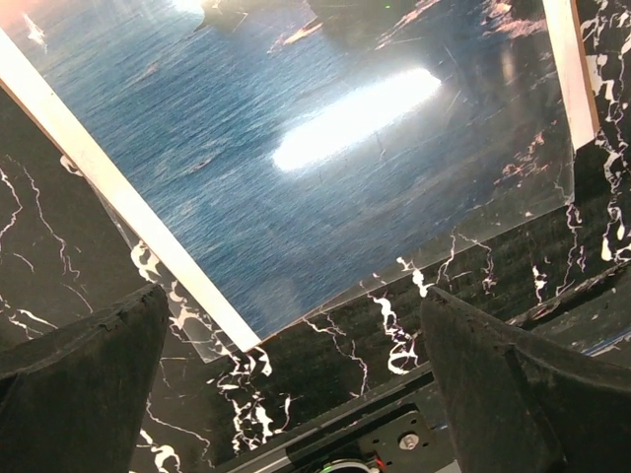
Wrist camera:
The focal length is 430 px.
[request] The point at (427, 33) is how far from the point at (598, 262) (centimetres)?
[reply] 26.1cm
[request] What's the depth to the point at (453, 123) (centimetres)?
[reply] 28.0cm
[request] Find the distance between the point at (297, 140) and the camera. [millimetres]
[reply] 259mm
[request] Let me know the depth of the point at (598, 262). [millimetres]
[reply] 375mm
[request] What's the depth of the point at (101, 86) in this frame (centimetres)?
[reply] 22.0cm
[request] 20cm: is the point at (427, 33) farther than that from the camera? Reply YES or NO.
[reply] YES
